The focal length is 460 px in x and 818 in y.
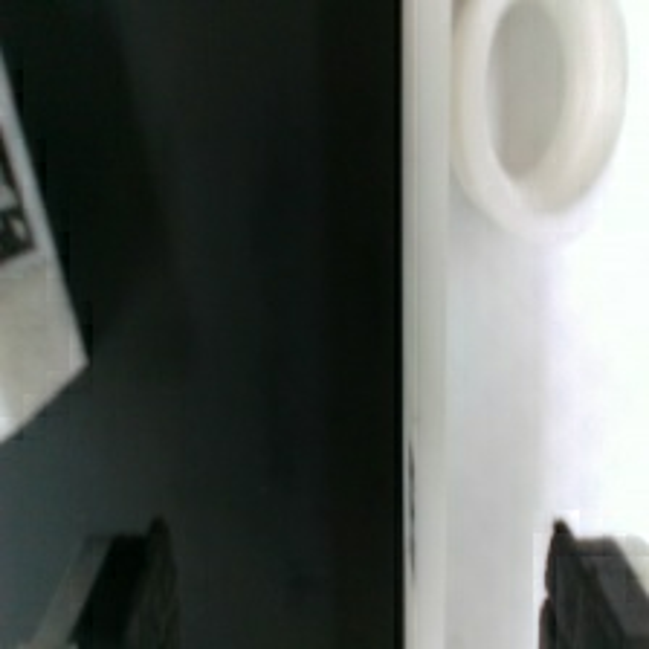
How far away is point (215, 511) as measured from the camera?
0.134 m

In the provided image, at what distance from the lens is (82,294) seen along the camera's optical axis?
128 millimetres

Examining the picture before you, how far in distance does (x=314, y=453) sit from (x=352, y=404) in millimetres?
14

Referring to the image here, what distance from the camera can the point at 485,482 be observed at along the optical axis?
0.122 metres

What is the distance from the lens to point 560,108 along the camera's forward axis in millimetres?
108

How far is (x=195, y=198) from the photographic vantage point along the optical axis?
4.76 inches

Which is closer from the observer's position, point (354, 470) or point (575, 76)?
point (575, 76)

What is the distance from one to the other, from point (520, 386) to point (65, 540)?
0.441 ft

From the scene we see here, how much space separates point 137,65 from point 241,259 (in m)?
0.038

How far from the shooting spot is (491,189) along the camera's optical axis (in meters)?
0.106

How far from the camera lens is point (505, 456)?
0.121 meters

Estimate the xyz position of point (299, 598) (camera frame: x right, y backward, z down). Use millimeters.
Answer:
(-9, -135, 46)

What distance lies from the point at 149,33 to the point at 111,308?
43mm

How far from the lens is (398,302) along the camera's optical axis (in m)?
0.120

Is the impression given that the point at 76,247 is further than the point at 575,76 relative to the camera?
Yes

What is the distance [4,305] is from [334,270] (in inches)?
3.28

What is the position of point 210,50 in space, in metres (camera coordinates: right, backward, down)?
(-0.030, -0.115, -0.038)

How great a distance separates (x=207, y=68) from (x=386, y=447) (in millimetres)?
73

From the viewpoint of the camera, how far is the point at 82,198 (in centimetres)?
12.4

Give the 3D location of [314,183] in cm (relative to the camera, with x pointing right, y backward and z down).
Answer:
(-0.4, -11.7, -2.0)
